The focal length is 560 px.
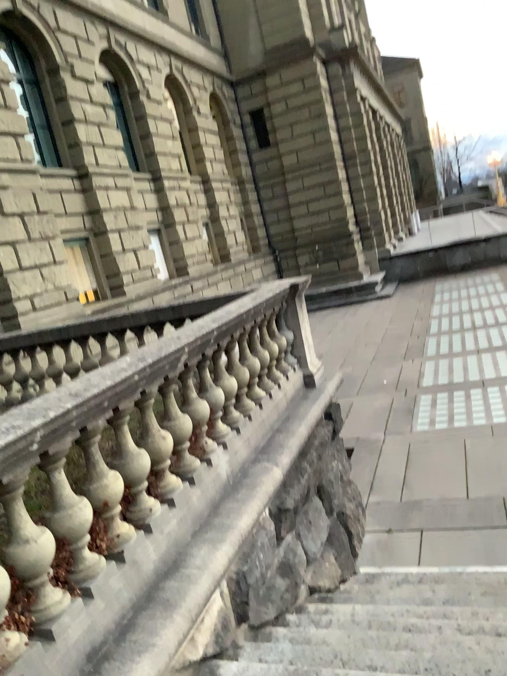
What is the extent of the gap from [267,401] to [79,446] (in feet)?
7.65

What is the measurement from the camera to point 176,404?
345cm

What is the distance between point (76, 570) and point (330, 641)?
155cm

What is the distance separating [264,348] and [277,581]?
192 cm

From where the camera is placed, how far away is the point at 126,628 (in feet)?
8.13

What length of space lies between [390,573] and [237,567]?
204 cm

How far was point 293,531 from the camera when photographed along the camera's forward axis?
13.2 ft

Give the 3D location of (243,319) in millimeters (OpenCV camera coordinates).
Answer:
(-72, -86, 4348)

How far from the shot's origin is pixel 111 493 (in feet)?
9.00

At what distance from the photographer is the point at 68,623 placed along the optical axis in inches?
90.2

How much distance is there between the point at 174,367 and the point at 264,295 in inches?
61.6

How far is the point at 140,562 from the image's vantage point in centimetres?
273

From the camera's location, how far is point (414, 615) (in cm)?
348

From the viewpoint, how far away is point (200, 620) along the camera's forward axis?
2.75 m

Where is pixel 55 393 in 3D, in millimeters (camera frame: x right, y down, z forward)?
(-844, 270, 2404)

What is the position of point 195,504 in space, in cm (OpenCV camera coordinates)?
(-33, 102, 329)

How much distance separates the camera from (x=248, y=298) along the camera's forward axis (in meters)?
4.59

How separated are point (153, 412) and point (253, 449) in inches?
47.4
